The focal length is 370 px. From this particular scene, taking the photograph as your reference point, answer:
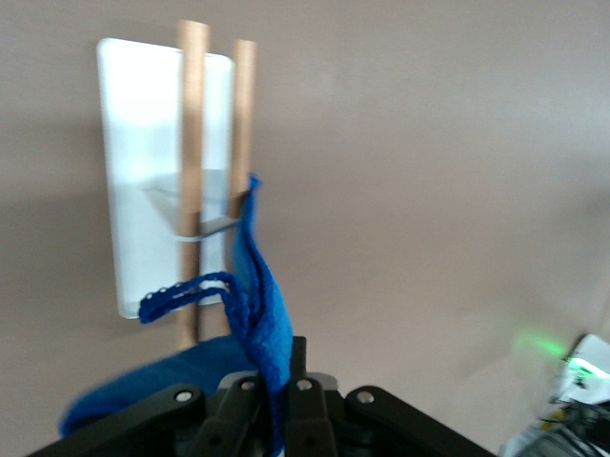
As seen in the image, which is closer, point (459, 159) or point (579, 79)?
point (459, 159)

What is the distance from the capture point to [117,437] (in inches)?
3.64

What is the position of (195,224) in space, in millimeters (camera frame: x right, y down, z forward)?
(-69, -5, 228)

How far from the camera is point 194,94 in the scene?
0.667 feet

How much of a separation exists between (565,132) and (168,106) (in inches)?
28.41

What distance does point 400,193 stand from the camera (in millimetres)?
501

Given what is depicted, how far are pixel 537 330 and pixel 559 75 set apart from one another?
586 mm

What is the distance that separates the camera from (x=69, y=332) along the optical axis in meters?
0.327

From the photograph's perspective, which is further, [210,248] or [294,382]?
[210,248]

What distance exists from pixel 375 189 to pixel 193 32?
0.323 metres

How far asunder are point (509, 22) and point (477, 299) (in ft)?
1.510

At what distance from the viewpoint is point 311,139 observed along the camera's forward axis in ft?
1.322

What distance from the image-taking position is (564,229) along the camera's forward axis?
0.813 meters

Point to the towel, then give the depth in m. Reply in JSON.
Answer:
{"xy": [261, 304], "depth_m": 0.214}

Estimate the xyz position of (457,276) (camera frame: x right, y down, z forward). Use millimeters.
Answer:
(258, 76, 634)

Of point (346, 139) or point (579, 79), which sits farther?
point (579, 79)

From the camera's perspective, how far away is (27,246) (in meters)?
0.292

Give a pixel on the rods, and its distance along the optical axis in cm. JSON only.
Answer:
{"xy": [191, 124], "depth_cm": 20.8}

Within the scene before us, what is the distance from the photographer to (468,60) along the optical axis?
1.640 feet
